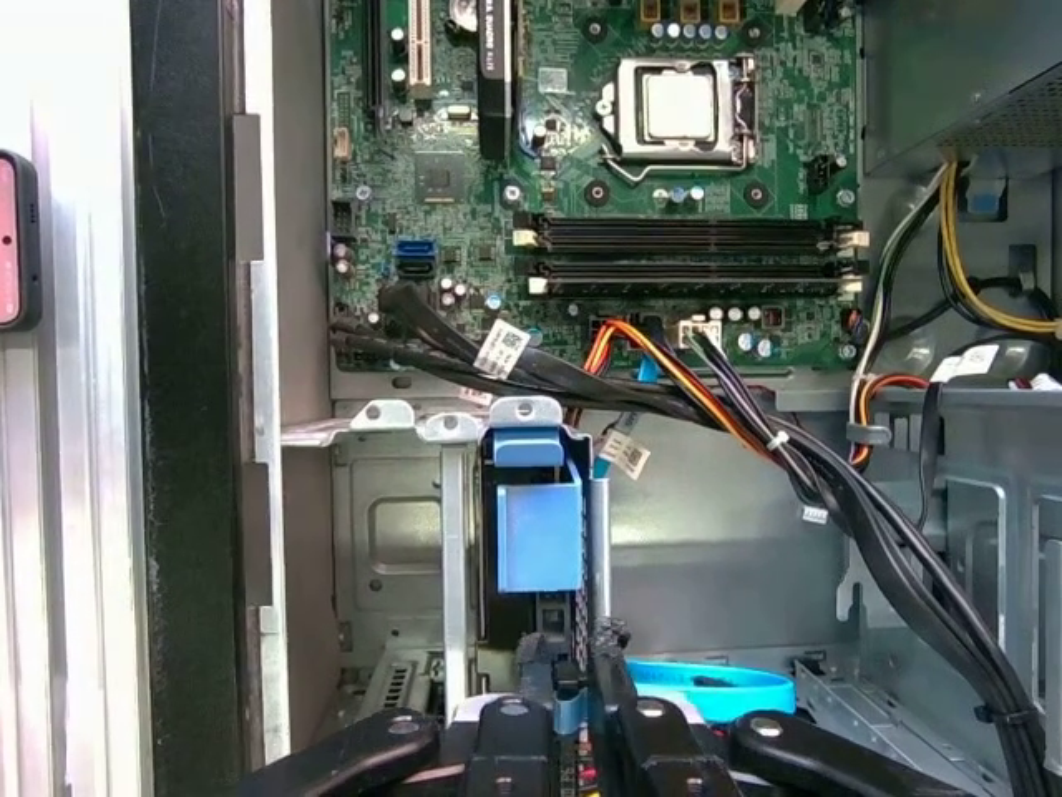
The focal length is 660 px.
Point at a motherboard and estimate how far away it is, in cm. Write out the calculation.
Location: (561, 165)
Edge pixels: (331, 185), (857, 185)
Size in the image = 857 - 331 = 526 px
Real size ≈ 24.5 cm
Distance from the camera = focal length * real size / size in the image = 660 * 24.5 / 526 = 30.7 cm
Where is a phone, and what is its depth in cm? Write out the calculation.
Location: (20, 231)
Edge pixels: (20, 156), (20, 329)
Size in the image = 329 - 156 = 173 px
Real size ≈ 7.6 cm
Distance from the camera = focal length * real size / size in the image = 660 * 7.6 / 173 = 29.0 cm
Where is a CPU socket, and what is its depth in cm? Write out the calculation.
Location: (672, 112)
Edge pixels: (600, 121), (754, 117)
Size in the image = sqrt((754 - 600)^2 + (121 - 117)^2) = 154 px
Real size ≈ 7.3 cm
Distance from the camera = focal length * real size / size in the image = 660 * 7.3 / 154 = 31.3 cm
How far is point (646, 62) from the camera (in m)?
0.298
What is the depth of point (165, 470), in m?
0.136
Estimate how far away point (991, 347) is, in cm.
23.6
